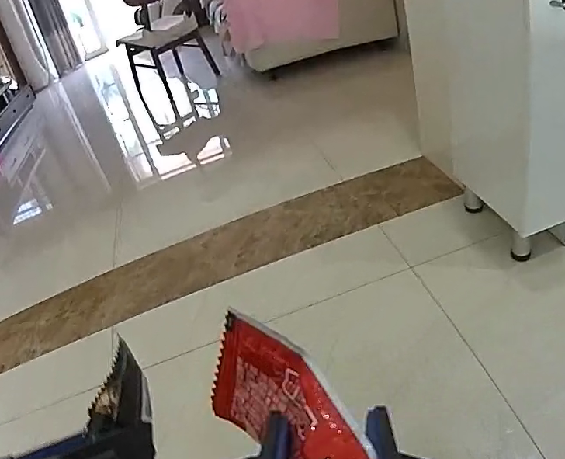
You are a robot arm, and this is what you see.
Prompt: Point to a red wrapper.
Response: (280, 392)

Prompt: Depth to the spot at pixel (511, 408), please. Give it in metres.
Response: 0.757 metres

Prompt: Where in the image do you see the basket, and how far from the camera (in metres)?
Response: I can't tell, because I don't see any basket.

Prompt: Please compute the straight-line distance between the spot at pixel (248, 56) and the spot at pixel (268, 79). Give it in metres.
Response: 0.244 metres

